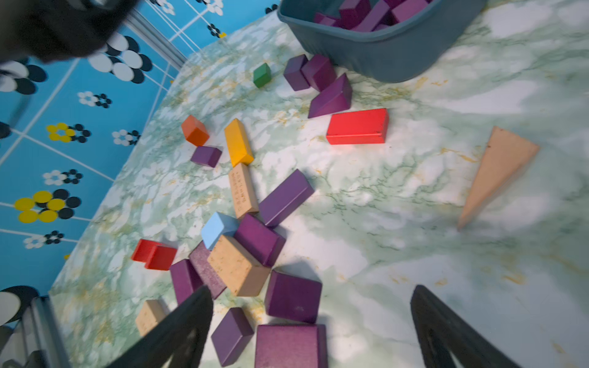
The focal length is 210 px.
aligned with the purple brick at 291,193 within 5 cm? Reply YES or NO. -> YES.
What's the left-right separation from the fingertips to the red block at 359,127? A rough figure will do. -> Right: 5 cm.
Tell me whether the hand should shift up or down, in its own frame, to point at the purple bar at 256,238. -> Down.
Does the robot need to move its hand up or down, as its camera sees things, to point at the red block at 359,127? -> Up.
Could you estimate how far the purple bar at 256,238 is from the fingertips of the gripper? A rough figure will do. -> 13 cm.
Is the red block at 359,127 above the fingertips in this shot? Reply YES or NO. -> YES.
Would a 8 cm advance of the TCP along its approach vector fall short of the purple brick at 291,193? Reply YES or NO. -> YES.
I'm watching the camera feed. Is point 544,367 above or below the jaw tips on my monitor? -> Below.
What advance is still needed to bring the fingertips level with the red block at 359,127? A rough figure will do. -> 14 cm.
